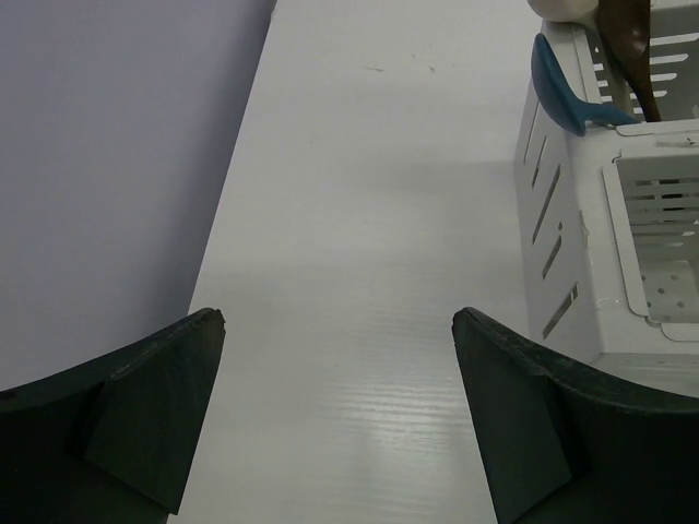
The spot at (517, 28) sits 40.1 cm from the camera.
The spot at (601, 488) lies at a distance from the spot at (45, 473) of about 8.6 cm.
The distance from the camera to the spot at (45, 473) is 6.7 cm.
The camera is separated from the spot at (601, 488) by 6.4 cm.
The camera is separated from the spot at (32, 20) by 23.9 cm.
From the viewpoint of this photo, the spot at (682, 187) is 19.5 cm away.
